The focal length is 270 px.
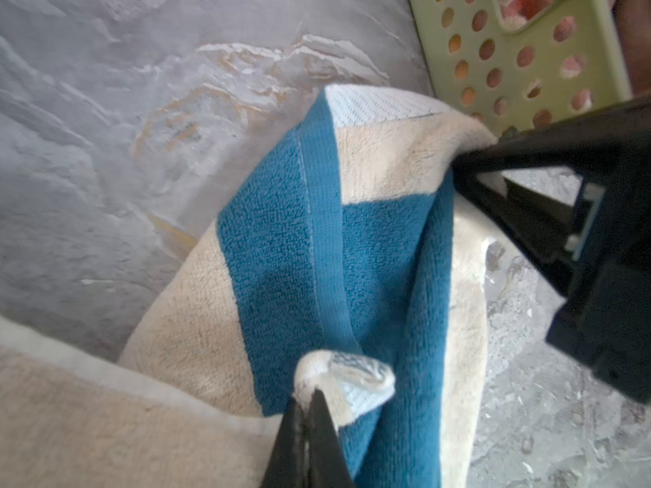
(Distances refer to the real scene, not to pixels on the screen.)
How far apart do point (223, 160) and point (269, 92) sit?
0.042 meters

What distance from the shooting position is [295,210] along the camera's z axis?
11.2cm

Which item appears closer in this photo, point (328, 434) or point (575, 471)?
point (328, 434)

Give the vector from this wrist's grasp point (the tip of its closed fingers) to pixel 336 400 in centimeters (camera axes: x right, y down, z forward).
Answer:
(1.1, -0.3, 0.0)

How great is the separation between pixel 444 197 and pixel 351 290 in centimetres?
6.5

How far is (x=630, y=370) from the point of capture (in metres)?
0.088

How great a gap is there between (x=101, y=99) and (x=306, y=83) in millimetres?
93

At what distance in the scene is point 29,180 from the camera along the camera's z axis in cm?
9.0

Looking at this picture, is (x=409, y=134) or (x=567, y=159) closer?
(x=567, y=159)

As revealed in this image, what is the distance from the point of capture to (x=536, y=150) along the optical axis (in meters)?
0.114

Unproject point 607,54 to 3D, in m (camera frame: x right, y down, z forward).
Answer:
(0.114, -0.072, 0.121)

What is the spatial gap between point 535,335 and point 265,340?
0.210 metres

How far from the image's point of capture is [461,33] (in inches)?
6.41

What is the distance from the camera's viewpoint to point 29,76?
0.093 metres

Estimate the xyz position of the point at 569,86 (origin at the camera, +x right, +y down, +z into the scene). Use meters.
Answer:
(0.109, -0.066, 0.132)

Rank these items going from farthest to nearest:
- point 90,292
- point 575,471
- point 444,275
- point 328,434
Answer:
point 575,471 > point 444,275 > point 90,292 > point 328,434

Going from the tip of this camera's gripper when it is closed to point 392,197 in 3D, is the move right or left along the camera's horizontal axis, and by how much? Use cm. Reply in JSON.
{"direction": "right", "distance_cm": 3.9}

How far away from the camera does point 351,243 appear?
0.132 meters

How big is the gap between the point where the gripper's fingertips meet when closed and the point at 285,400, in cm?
2.0

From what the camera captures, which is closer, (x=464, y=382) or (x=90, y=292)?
(x=90, y=292)

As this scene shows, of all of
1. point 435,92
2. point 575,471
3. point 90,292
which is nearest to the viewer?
point 90,292

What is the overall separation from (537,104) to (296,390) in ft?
0.544

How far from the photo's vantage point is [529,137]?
0.124 metres

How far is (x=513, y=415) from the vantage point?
193 millimetres

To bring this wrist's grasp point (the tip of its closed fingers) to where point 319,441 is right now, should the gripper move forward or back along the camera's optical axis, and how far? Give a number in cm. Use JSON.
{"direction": "back", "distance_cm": 2.3}

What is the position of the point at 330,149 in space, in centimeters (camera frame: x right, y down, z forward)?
(0.2, -3.7, 11.8)

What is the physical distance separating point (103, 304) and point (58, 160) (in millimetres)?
52
